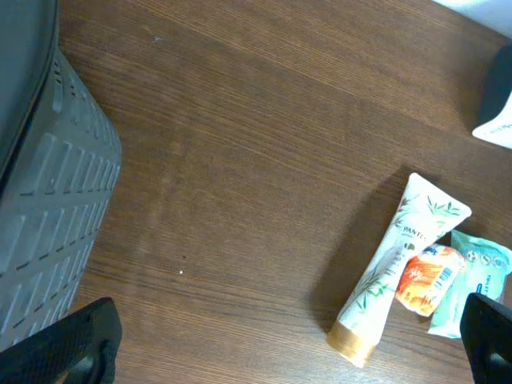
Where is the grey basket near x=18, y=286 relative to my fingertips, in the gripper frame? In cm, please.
Measured from the fingertips in the gripper frame, the grey basket near x=18, y=286 lies 13.2 cm to the left, 4.1 cm down and 5.8 cm forward.

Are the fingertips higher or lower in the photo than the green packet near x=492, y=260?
In the photo, the fingertips appear lower than the green packet near x=492, y=260.

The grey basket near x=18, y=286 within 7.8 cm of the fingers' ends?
No

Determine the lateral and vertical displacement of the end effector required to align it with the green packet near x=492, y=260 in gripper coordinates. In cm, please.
It's 22.1 cm to the right and 16.3 cm down.

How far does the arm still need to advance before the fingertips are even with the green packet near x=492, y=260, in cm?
It's 24.0 cm.

